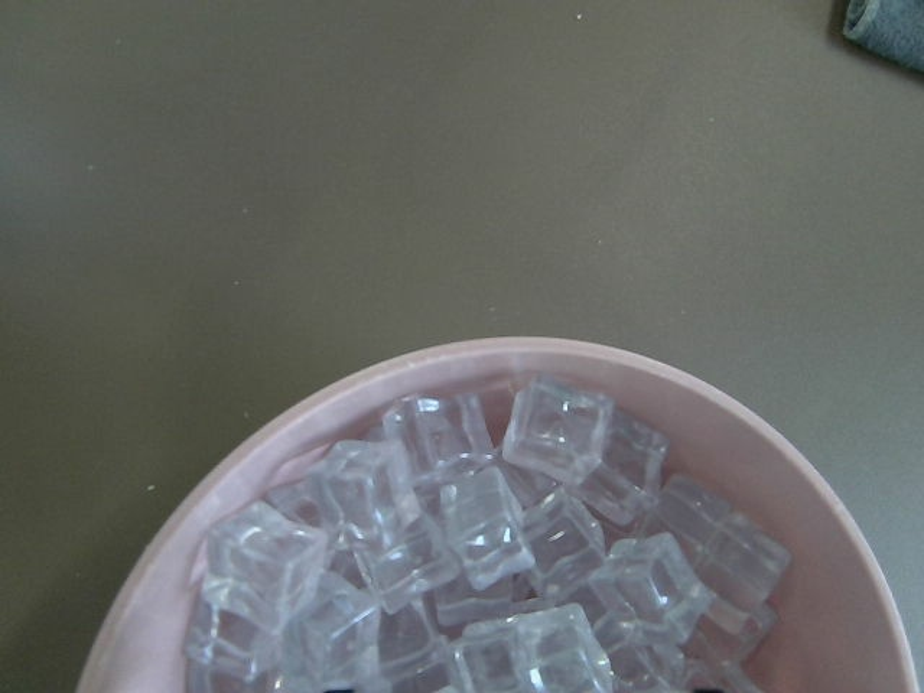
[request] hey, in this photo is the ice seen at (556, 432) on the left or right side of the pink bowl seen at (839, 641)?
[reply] left
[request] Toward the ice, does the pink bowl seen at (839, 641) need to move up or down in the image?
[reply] up
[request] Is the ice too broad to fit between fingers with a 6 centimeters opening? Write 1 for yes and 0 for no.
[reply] 0
